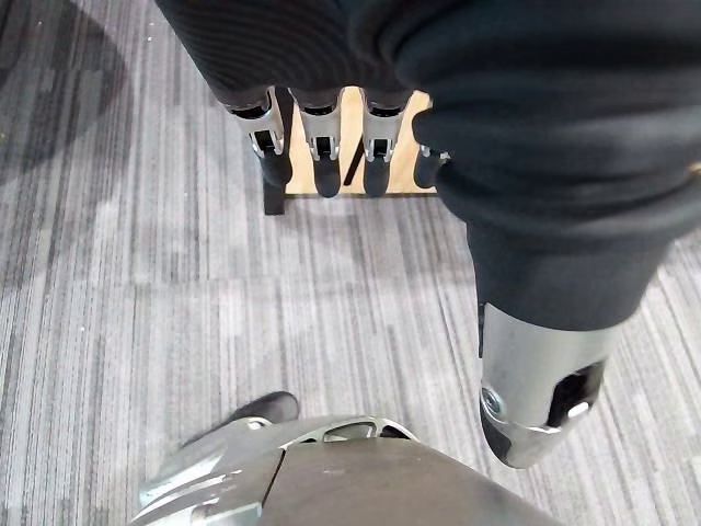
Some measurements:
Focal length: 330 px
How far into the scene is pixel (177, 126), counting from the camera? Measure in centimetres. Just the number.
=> 65.9
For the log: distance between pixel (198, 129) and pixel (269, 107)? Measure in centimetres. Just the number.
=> 65.0
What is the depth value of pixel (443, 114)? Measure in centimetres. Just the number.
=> 6.4
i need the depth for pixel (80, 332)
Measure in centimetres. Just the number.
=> 51.5
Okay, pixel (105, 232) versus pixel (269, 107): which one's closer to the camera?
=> pixel (269, 107)
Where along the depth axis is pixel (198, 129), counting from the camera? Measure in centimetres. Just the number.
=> 66.6
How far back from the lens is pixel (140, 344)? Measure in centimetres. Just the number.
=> 52.8
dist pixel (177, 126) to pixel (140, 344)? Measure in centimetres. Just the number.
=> 42.5
